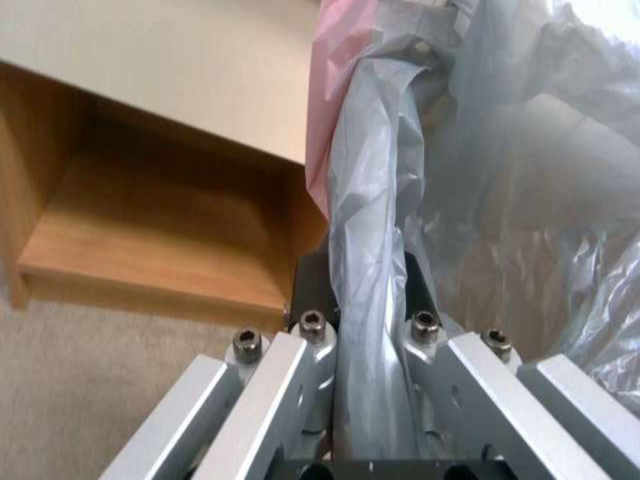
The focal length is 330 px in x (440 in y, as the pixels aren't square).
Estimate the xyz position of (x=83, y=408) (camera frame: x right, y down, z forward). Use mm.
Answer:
(-296, 158, 403)

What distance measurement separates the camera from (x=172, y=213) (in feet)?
1.797

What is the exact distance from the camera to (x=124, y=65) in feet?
0.979

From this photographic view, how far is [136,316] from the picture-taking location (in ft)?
1.623

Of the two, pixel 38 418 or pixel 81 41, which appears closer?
pixel 81 41

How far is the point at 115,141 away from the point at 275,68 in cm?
41.6

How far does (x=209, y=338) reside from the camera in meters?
0.526

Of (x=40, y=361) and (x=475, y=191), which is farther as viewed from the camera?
(x=40, y=361)

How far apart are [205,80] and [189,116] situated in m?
0.035

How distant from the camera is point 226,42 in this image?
302 millimetres

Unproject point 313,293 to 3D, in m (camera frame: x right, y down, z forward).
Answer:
(-0.002, 0.014, 0.113)

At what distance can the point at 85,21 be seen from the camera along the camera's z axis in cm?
27.5

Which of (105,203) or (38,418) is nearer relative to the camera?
(38,418)

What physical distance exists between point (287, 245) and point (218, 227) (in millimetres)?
128

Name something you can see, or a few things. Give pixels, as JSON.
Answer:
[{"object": "bag", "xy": [373, 201]}]

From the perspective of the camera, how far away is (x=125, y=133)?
0.606 m

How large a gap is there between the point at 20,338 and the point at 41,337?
2.0cm

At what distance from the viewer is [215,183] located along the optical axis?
2.088 feet
